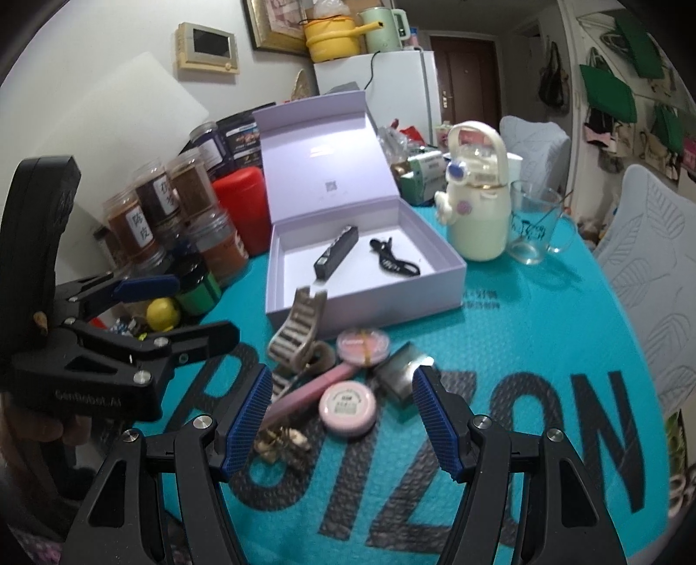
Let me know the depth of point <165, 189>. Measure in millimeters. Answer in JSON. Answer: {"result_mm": 323}
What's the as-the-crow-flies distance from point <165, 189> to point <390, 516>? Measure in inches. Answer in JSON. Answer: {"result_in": 19.1}
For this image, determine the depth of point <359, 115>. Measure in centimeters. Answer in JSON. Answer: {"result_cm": 45.7}
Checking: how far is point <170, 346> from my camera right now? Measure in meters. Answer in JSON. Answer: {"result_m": 0.098}
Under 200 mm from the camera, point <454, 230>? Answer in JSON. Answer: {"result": false}
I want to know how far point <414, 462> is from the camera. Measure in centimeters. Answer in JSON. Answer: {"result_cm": 18.2}
